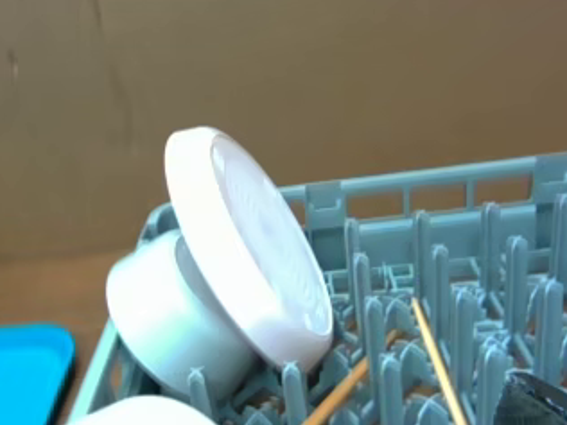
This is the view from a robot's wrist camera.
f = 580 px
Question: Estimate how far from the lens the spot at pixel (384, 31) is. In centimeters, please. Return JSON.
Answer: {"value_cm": 57.7}

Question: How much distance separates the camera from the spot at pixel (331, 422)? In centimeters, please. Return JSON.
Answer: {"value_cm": 36.8}

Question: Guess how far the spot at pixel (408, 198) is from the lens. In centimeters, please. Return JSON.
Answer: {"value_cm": 50.7}

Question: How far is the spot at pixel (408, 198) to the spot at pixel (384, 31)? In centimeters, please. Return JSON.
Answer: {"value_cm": 17.9}

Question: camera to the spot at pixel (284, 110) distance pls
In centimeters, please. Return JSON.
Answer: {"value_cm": 60.7}

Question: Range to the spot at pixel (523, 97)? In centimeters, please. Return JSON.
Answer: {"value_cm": 61.1}

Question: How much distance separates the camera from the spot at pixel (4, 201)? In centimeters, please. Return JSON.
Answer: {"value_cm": 63.9}

